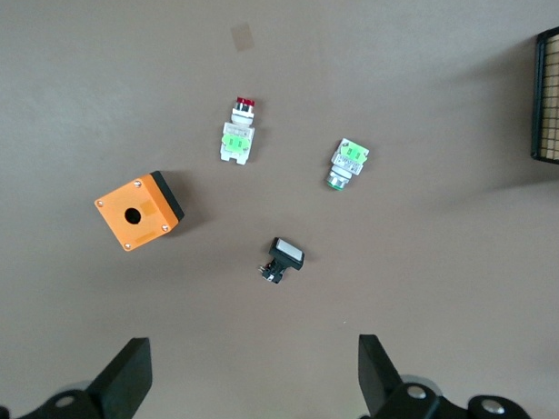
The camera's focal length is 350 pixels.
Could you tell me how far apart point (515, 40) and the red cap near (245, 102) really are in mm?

344

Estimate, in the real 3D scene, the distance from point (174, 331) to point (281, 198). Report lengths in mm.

281

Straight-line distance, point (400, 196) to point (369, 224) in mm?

57

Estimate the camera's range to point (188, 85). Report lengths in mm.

460

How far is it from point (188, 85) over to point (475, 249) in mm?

465

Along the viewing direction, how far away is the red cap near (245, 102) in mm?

444

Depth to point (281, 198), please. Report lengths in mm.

499

